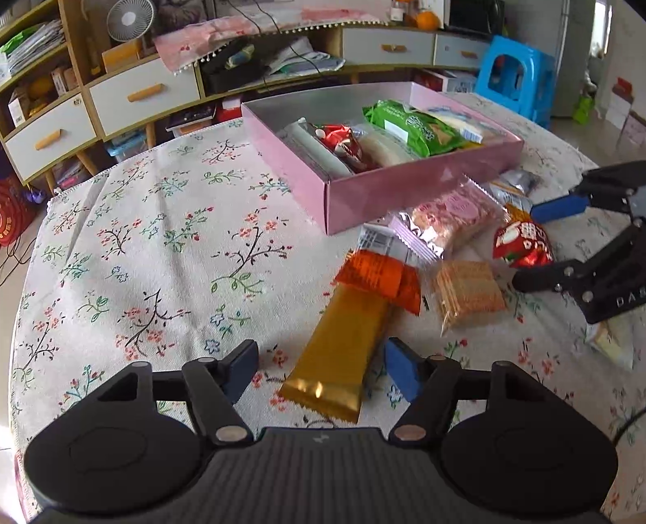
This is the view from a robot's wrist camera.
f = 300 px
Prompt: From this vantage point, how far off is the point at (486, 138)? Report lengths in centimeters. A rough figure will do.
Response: It's 25 cm away.

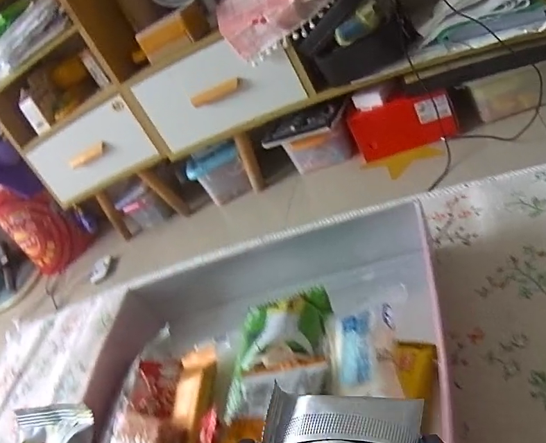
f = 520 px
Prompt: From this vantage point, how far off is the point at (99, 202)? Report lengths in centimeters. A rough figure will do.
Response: It's 140 cm away.

